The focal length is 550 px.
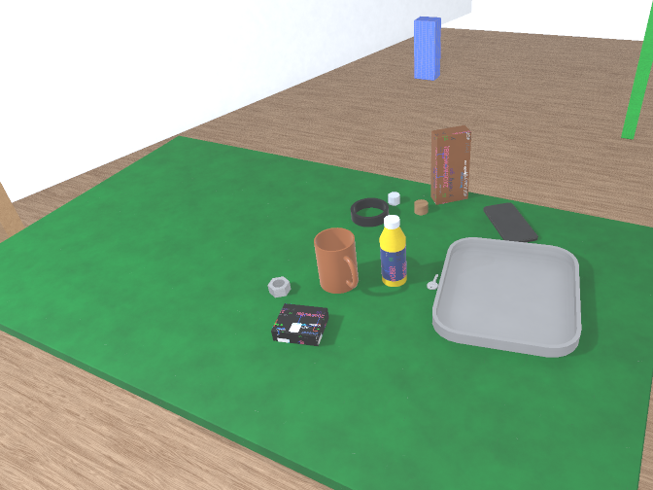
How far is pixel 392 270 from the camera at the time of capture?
1.071 metres

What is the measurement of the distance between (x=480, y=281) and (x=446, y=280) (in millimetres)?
67

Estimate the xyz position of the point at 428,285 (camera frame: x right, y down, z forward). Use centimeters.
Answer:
(20.4, 8.1, 108.4)

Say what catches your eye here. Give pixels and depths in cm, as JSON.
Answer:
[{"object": "box", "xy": [450, 164], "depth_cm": 126.0}, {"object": "phone", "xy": [510, 223], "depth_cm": 121.2}, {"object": "tray", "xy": [509, 297], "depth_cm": 103.0}]

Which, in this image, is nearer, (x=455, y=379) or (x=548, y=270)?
(x=455, y=379)

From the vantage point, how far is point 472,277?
1.087 metres

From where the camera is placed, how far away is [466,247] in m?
1.168

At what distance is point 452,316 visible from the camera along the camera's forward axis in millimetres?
1007

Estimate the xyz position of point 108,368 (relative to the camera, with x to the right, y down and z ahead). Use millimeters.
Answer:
(-390, 223, 1006)

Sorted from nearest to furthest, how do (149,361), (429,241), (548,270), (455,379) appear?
(455,379), (149,361), (548,270), (429,241)

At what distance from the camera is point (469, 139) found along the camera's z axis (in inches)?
48.44

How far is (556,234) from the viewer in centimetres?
117.3

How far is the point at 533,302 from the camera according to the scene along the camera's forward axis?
1010 millimetres

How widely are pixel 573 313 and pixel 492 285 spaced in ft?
0.522

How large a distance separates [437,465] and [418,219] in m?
0.631

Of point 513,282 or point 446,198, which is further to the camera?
point 446,198

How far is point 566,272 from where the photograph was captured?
1.067m

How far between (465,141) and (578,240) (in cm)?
33.1
